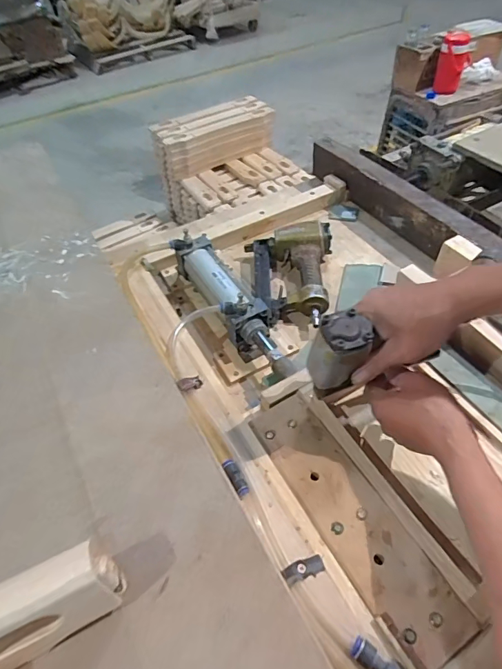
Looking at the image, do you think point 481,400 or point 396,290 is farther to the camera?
point 481,400

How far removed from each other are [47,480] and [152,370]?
0.144 meters

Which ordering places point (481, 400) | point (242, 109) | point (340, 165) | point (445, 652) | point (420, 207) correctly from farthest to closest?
point (242, 109) → point (340, 165) → point (420, 207) → point (481, 400) → point (445, 652)

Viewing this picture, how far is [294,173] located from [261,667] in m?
1.650

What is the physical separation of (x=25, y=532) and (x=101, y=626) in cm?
10.3

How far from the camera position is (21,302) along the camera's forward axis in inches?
21.03

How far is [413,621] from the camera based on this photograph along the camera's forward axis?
0.368 metres

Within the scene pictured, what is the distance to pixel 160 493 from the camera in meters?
0.368

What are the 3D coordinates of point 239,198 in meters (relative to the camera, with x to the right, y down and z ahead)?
(-0.043, -0.509, 1.552)

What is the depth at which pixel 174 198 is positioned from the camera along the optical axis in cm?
178.2

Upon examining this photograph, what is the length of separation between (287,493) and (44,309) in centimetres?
37.1

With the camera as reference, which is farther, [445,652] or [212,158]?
[212,158]

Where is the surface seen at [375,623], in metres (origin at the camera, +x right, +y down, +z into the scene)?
(0.108, 0.250, 0.358)

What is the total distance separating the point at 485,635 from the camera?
1.149 ft

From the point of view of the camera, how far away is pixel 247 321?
61.2 cm

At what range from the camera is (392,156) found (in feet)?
3.296

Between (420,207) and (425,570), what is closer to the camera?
(425,570)

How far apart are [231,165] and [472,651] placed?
170.9cm

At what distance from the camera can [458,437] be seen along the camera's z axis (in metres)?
0.372

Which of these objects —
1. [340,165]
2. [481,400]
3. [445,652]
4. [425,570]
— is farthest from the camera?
[340,165]

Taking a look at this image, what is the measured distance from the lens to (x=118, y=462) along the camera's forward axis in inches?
15.28

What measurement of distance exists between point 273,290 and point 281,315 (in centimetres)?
8.6

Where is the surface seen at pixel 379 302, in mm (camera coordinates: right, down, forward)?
(132, -33, 423)
